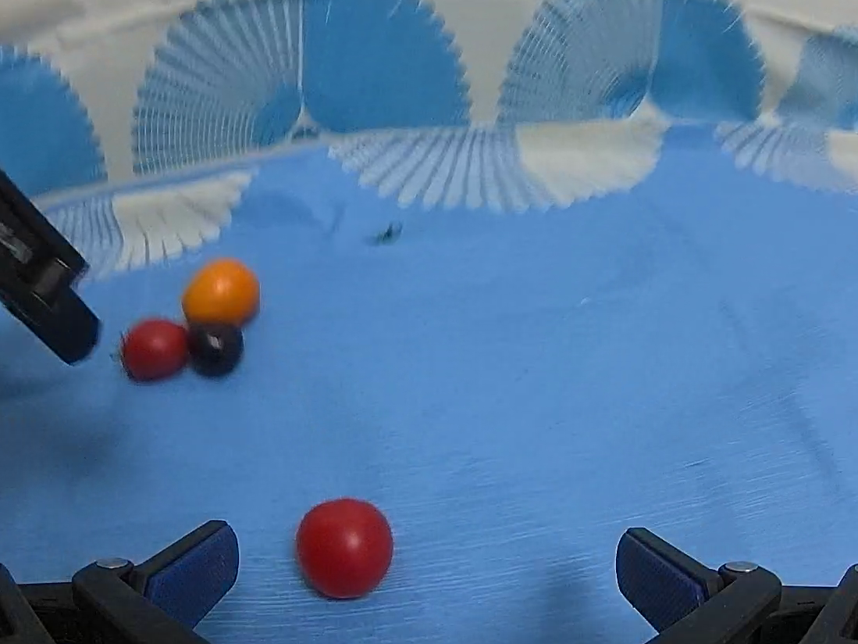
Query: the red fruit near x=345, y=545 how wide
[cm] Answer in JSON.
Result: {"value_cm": 3.1}
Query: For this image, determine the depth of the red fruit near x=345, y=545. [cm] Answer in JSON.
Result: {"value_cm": 17.4}
